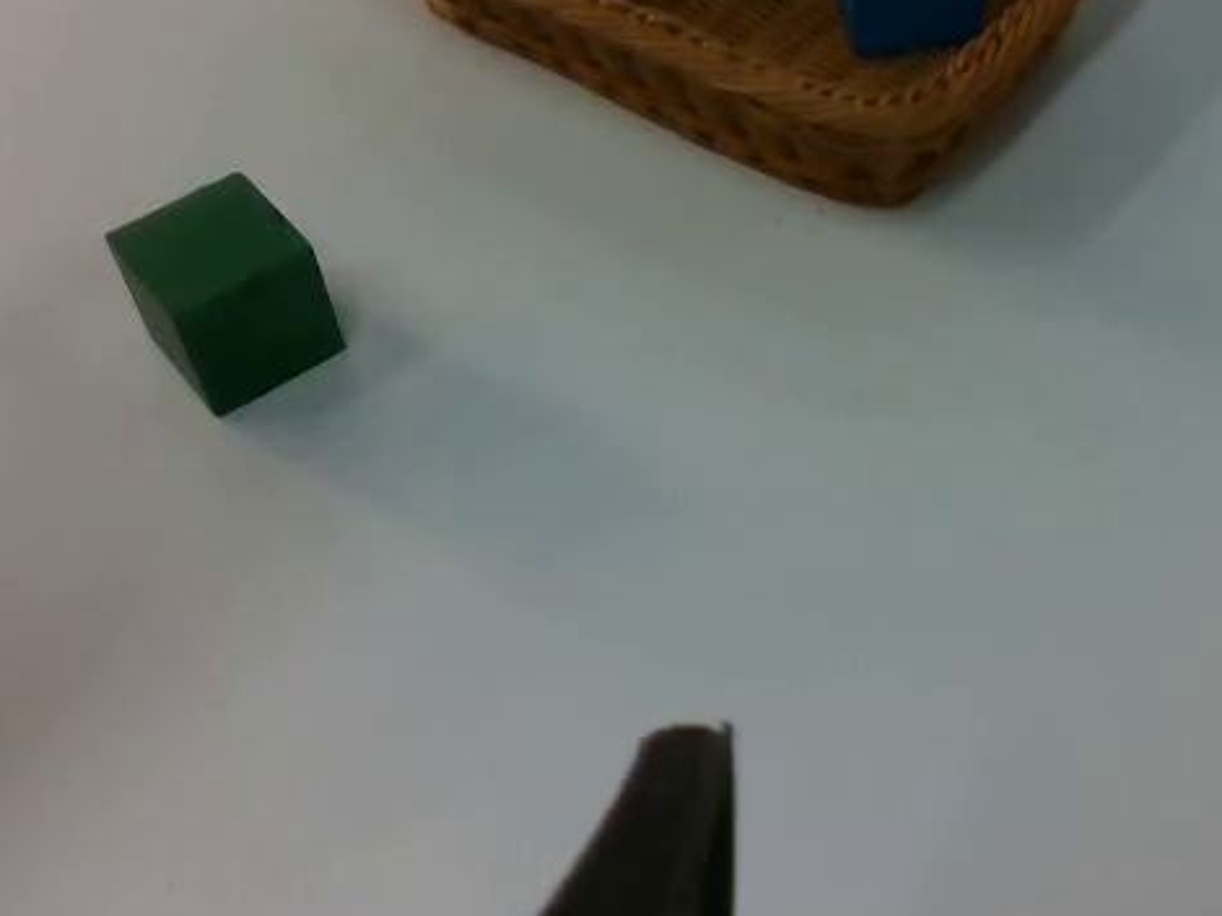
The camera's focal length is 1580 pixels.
> For this image, determine the depth of the green cube @ column 229, row 291.
I'd estimate 49.4 cm.
> For this image, determine the depth of the basket @ column 771, row 105.
I'd estimate 53.0 cm.
> Tell me the width of the green cube @ column 229, row 291 in the real world.
About 6.1 cm, judging by the image.
